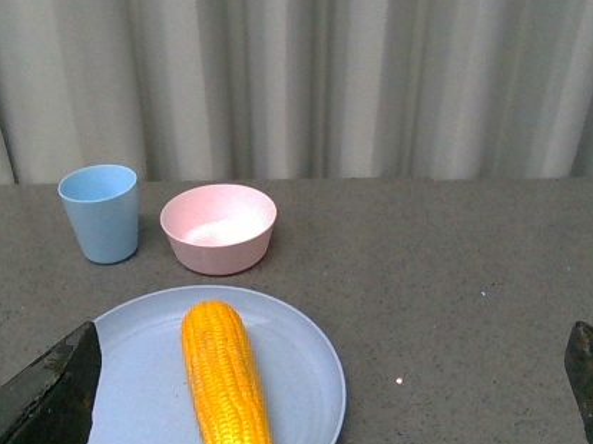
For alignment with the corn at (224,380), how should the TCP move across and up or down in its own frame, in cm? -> left: 4.3, down: 22.6
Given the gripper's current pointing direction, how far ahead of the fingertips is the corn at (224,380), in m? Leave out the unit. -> 0.202
